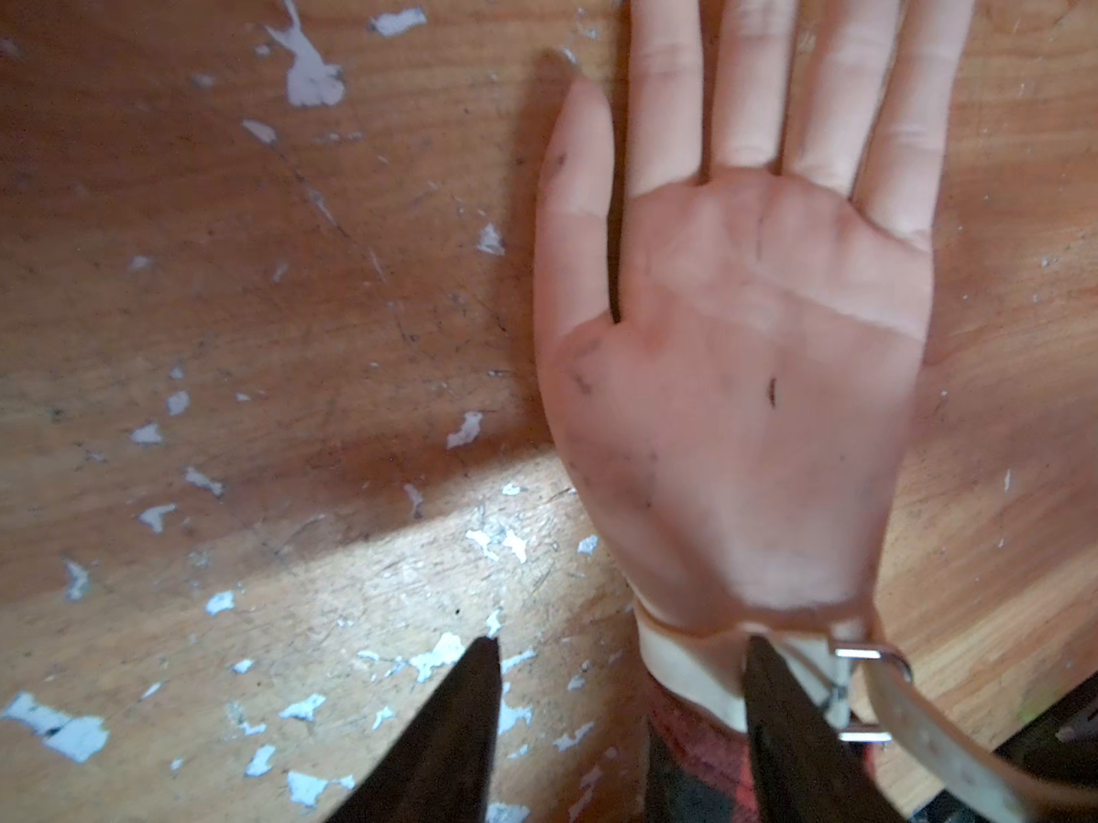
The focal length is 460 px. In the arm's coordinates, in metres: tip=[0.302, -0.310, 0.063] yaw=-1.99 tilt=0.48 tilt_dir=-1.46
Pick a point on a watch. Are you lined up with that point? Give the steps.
Watch: at (692, 662)
Where the gripper would land: (554, 546)
Gap right in the image: about 0.020 m
Gap up in the image: about -0.010 m
Image right, in the arm's axes = (cos(yaw), sin(yaw)) = (cos(-1.99), sin(-1.99)) = (-0.407, -0.913)
Image up, in the arm's axes = (-sin(yaw), cos(yaw)) = (0.913, -0.407)
Move = gap right * image right + gap up * image up = 0.020 * (-0.407, -0.913) + (-0.010) * (0.913, -0.407) = (-0.017, -0.014) m
Target = tip + move = (0.302, -0.310) + (-0.017, -0.014) = (0.285, -0.324) m
Distance to move = sqrt((-0.017)^2 + (-0.014)^2) = 0.022 m
Lined up (within 0.02 m)? 0.022 >= 0.02, so no
